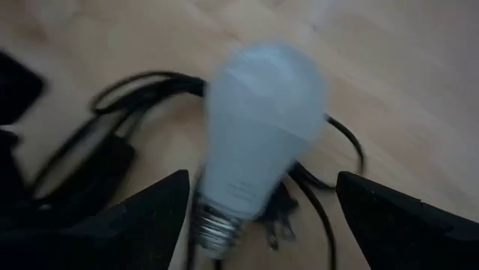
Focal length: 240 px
What is the distance that the fingertips are from the bulb at [265, 97]?
Answer:
3.5 cm
